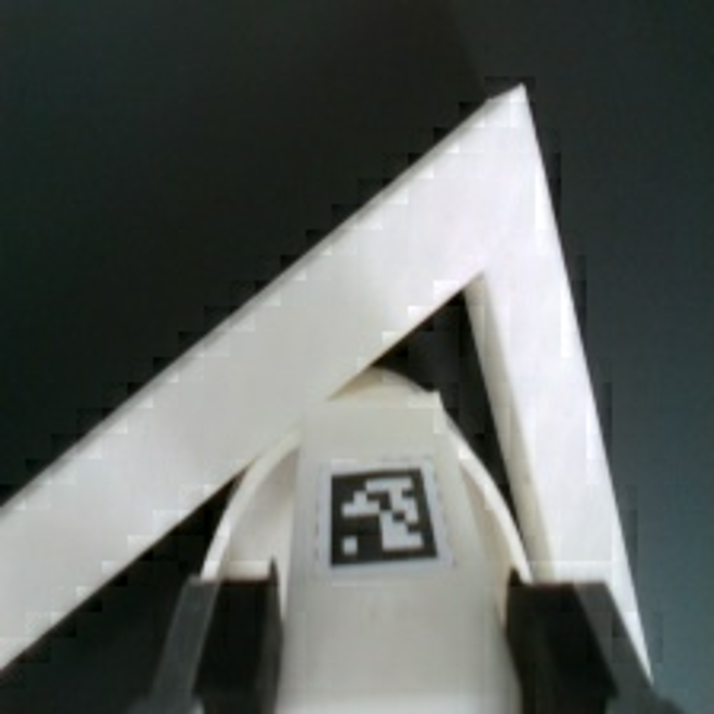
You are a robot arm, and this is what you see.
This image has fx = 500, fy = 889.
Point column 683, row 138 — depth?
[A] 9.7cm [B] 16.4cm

[B] 16.4cm

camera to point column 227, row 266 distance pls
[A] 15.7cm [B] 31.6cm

[A] 15.7cm

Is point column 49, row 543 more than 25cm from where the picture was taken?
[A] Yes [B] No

[B] No

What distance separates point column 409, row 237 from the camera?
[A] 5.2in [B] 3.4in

[A] 5.2in

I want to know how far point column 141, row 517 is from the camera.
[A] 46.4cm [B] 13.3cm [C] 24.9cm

[B] 13.3cm

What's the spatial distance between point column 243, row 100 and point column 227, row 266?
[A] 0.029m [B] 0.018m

[A] 0.029m

